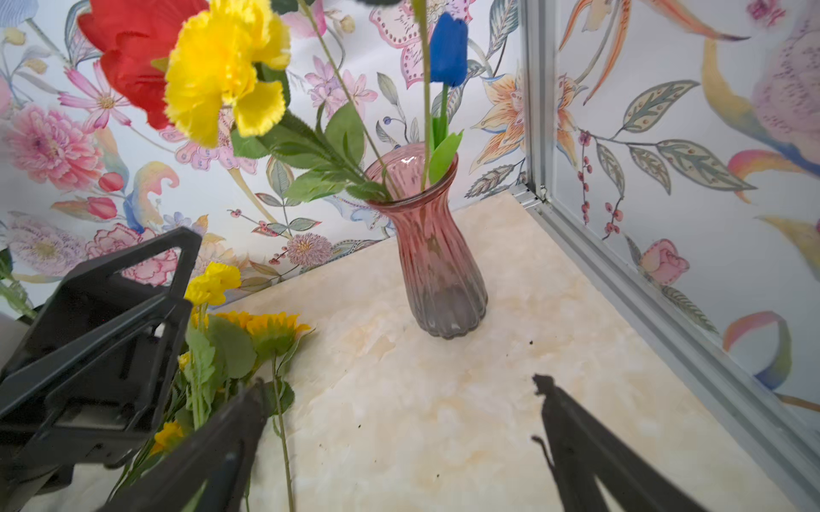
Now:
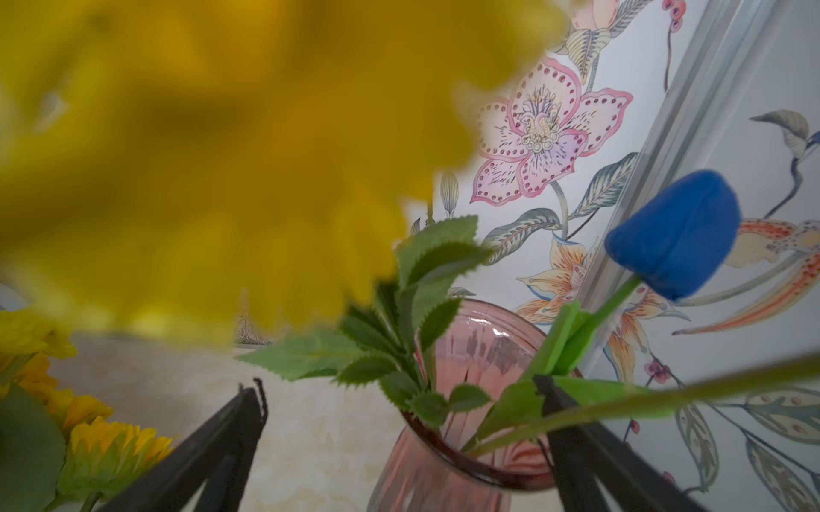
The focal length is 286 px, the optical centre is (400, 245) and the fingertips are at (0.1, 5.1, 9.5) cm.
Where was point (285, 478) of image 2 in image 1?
[366, 311]
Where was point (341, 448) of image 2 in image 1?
[391, 287]
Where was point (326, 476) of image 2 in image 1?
[388, 301]
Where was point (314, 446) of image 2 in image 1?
[376, 292]
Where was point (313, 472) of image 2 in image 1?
[380, 303]
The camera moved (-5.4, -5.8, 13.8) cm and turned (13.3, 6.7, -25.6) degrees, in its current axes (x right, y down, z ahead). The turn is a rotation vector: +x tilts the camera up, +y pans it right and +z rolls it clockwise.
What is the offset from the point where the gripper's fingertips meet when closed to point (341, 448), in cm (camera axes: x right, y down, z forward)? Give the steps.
Match in image 1: (391, 287)
Lens distortion: small, but non-square pixels can throw off triangulation
Depth ≈ 30.4 cm
Right of the camera ≈ -6.3 cm
Down from the camera ≈ 20.2 cm
From the fingertips = (right, down, depth) - fingertips = (-6.3, 20.2, 30.4) - (0.1, 5.1, 9.5) = (-6.4, 15.1, 20.9) cm
Between the fingers? no
